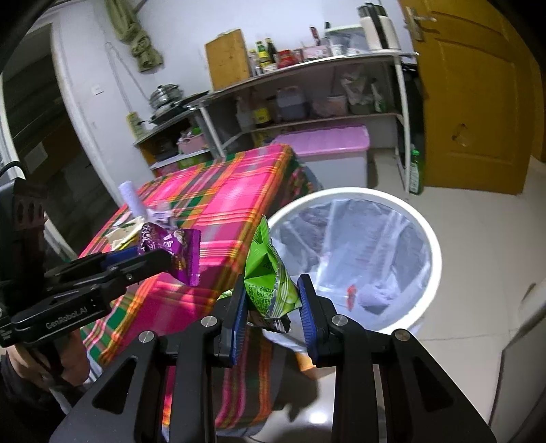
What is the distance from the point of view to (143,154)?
1.353 metres

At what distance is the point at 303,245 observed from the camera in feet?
1.173

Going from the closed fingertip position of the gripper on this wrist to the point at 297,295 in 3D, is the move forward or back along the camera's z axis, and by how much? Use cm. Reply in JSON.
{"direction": "back", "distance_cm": 2.3}

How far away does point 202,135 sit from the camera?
108.3 centimetres

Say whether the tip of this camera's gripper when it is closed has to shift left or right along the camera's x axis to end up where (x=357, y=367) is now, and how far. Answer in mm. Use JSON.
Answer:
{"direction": "right", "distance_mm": 26}

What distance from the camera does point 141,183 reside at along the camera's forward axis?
139.2cm

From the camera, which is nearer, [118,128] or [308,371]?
[308,371]

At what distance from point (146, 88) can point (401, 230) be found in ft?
6.515

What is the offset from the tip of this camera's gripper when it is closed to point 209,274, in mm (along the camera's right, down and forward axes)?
(-75, 16, 106)

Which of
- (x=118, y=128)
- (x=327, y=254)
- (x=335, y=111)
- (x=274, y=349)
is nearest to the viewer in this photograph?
(x=274, y=349)

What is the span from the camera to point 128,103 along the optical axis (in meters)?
1.126

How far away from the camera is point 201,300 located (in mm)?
206

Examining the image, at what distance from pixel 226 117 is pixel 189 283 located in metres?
1.267

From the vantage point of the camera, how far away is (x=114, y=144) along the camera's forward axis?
112.7cm

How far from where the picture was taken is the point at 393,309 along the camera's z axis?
0.223 m

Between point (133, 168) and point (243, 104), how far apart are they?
37.45 inches

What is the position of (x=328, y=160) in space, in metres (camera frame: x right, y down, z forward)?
(0.255, -0.309, 0.889)

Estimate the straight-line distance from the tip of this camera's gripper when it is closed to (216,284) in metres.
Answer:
0.111

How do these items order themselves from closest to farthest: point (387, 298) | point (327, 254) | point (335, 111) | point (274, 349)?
1. point (387, 298)
2. point (274, 349)
3. point (327, 254)
4. point (335, 111)

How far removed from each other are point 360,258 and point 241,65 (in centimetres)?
136.7

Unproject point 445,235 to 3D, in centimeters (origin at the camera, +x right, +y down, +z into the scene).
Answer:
(75.6, 3.0, 68.0)

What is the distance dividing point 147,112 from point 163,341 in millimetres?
1867

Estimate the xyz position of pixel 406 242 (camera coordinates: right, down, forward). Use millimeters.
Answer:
(198, 19, 261)

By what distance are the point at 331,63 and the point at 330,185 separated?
1.969ft

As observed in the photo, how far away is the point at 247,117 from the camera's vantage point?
121.5cm

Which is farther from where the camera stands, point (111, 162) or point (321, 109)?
point (111, 162)
